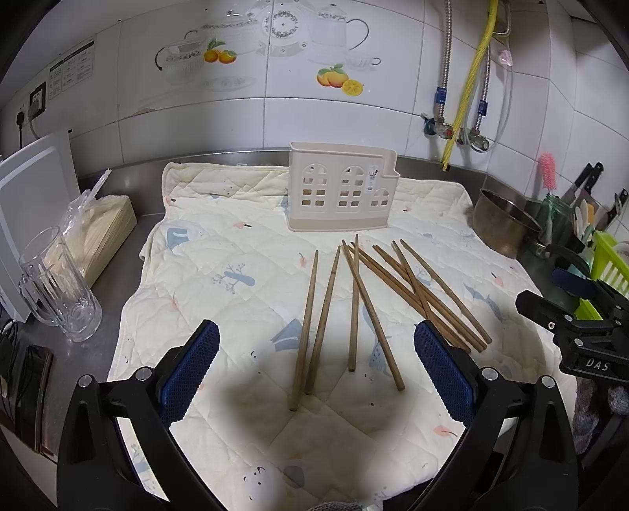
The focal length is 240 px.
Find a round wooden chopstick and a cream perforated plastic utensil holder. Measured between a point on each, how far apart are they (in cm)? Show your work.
Round wooden chopstick: pixel (315, 355), depth ≈ 23.3 cm
Cream perforated plastic utensil holder: pixel (341, 187), depth ≈ 38.2 cm
Offset across the image ≈ 21.6 cm
Depth offset = 38.2 - 23.3 = 14.9 cm
Total distance = sqrt(offset across the image^2 + depth offset^2) = sqrt(21.6^2 + 14.9^2) = 26.2 cm
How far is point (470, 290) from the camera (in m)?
0.33
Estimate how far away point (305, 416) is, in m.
0.18
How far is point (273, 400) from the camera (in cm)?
18.9
